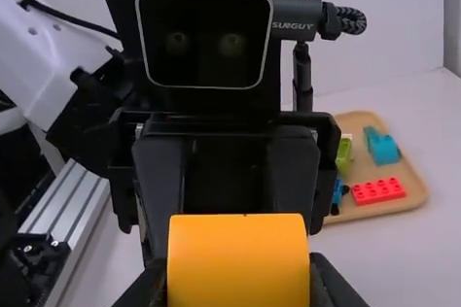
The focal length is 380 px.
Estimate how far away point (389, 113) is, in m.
0.69
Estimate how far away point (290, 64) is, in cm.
77.2
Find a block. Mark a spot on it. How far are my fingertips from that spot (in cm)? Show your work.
Where the fingertips would meet: at (237, 277), depth: about 9.5 cm
Block: at (239, 273), depth: about 8.3 cm
Forward = object depth - fingertip depth = 8.3 - 9.5 = -1.2 cm
Right of the fingertips: about 0.0 cm
Down from the fingertips: about -0.5 cm
Straight-line distance = sqrt(forward^2 + right^2 + down^2) = sqrt((-1.2)^2 + 0.0^2 + (-0.5)^2) = 1.3 cm
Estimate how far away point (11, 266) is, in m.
0.41
